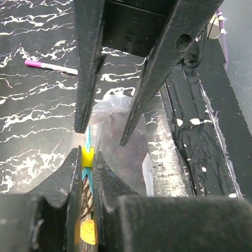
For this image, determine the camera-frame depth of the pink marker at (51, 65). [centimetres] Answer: 49.2 cm.
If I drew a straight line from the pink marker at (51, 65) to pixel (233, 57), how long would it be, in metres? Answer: 0.385 m.
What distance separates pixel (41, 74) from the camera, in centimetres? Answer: 49.0 cm.
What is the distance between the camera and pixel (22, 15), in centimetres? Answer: 55.7 cm.
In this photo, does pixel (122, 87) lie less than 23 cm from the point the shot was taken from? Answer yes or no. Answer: No.
